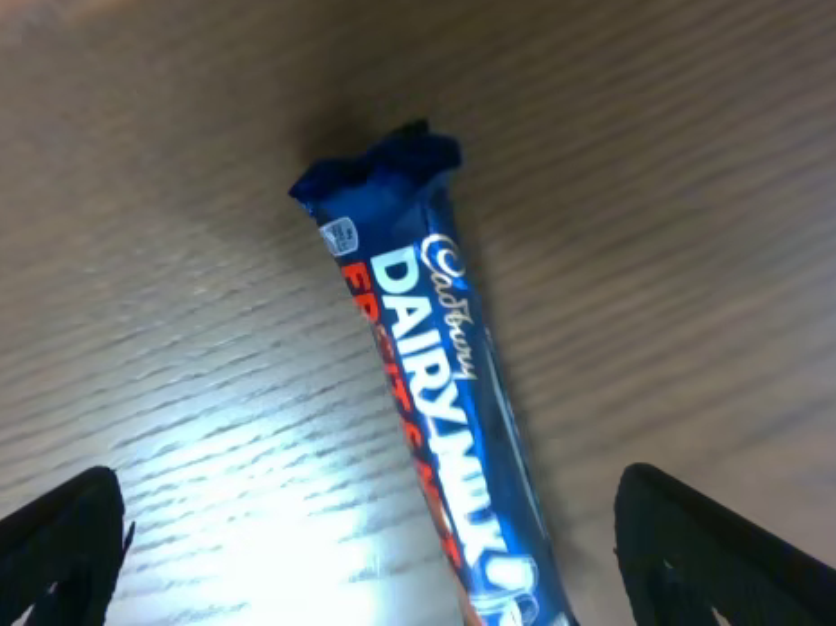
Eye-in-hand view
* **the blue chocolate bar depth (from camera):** 12.3 centimetres
